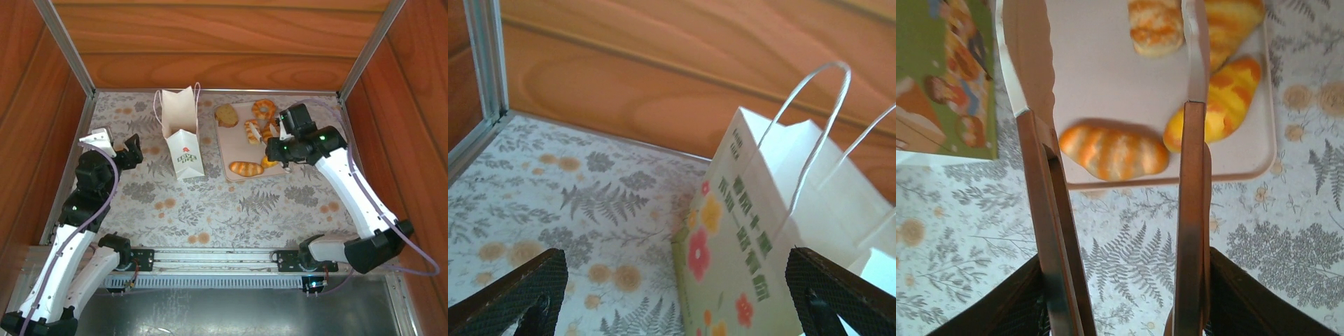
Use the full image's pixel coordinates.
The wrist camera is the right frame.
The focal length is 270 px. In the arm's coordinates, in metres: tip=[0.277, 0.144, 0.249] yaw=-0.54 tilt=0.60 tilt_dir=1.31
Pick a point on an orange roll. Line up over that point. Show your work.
Orange roll: pixel (1223, 105)
Spot straight below the gripper: (1161, 216)
Gap right in the picture ≈ 0.067 m
Gap up in the picture ≈ 0.115 m
Picture right, in the arm's axes = (cos(yaw), sin(yaw)) = (cos(-0.54), sin(-0.54)) = (0.858, -0.514)
Picture up, in the arm's axes = (-sin(yaw), cos(yaw)) = (0.514, 0.858)
Move = gap right × picture right + gap up × picture up = 0.067 × (0.858, -0.514) + 0.115 × (0.514, 0.858) = (0.117, 0.064) m
Goal = tip + move = (0.277, 0.144) + (0.117, 0.064) = (0.394, 0.208) m
Length of the move = √(0.117² + 0.064²) = 0.133 m
Already lined up (within 0.02 m)? 0.133 ≥ 0.02, so no
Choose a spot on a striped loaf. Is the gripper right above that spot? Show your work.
Striped loaf: pixel (1114, 151)
Spot straight below the gripper: (1161, 216)
Gap right in the picture ≈ -0.046 m
Gap up in the picture ≈ 0.074 m
Picture right, in the arm's axes = (cos(yaw), sin(yaw)) = (cos(-0.54), sin(-0.54)) = (0.858, -0.514)
Picture up, in the arm's axes = (-sin(yaw), cos(yaw)) = (0.514, 0.858)
Move = gap right × picture right + gap up × picture up = -0.046 × (0.858, -0.514) + 0.074 × (0.514, 0.858) = (-0.001, 0.087) m
Goal = tip + move = (0.277, 0.144) + (-0.001, 0.087) = (0.276, 0.231) m
Length of the move = √((-0.001)² + 0.087²) = 0.087 m
Lined up (within 0.02 m)? 0.087 ≥ 0.02, so no
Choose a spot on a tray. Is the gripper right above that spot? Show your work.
Tray: pixel (1106, 77)
Spot straight below the gripper: (1161, 216)
Gap right in the picture ≈ -0.064 m
Gap up in the picture ≈ 0.173 m
Picture right, in the arm's axes = (cos(yaw), sin(yaw)) = (cos(-0.54), sin(-0.54)) = (0.858, -0.514)
Picture up, in the arm's axes = (-sin(yaw), cos(yaw)) = (0.514, 0.858)
Move = gap right × picture right + gap up × picture up = -0.064 × (0.858, -0.514) + 0.173 × (0.514, 0.858) = (0.034, 0.181) m
Goal = tip + move = (0.277, 0.144) + (0.034, 0.181) = (0.311, 0.325) m
Length of the move = √(0.034² + 0.181²) = 0.184 m
Lined up (within 0.02 m)? 0.184 ≥ 0.02, so no
